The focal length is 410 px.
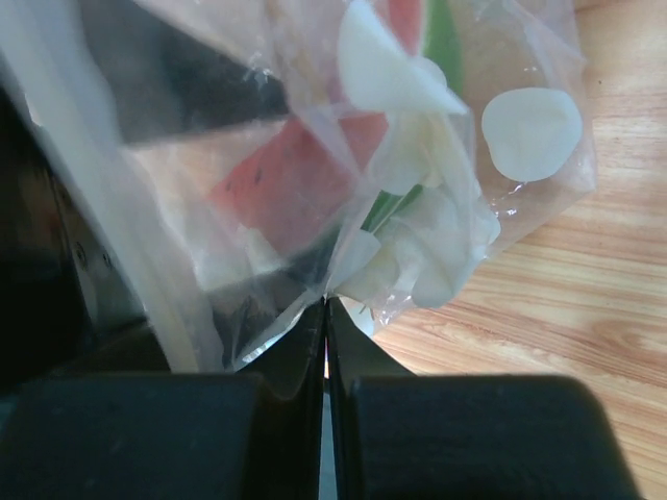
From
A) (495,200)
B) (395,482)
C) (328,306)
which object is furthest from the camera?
(495,200)

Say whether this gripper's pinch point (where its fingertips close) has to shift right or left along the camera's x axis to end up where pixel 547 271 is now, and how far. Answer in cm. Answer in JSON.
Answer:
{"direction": "right", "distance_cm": 8.5}

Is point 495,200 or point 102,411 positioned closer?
point 102,411

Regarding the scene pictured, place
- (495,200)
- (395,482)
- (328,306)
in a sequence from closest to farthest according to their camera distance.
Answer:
(395,482) → (328,306) → (495,200)

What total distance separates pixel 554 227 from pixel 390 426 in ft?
0.465

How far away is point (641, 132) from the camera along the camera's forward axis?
4.93 inches

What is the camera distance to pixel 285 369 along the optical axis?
0.261 ft

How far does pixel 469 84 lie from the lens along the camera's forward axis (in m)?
0.138

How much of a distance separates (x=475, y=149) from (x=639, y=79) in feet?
0.165

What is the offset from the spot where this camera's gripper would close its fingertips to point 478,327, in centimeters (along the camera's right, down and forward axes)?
(6.7, 1.5, 2.7)

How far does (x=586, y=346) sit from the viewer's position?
158 mm

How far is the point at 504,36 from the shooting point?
130 millimetres

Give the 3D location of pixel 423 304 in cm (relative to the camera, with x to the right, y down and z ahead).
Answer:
(3.8, 2.3, 16.3)

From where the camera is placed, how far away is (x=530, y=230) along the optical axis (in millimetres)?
151

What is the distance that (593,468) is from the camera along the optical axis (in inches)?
1.13

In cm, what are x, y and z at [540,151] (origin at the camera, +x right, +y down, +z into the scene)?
(7.2, -3.3, 13.6)

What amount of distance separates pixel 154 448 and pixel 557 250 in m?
0.155

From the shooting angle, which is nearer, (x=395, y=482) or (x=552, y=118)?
(x=395, y=482)

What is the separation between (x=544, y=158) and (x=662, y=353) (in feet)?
0.279

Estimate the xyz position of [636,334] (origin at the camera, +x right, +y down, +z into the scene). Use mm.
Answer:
(114, 32, 148)

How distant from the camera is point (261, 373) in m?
0.078

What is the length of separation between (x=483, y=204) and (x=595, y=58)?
5.6 centimetres

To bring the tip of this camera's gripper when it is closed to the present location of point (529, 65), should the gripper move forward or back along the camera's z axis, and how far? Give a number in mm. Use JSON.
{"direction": "back", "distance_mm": 19}

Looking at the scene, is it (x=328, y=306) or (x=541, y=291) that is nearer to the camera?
(x=328, y=306)

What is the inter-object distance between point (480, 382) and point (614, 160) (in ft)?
0.438

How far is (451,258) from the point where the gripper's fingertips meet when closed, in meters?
0.051

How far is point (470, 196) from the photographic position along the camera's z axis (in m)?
0.144
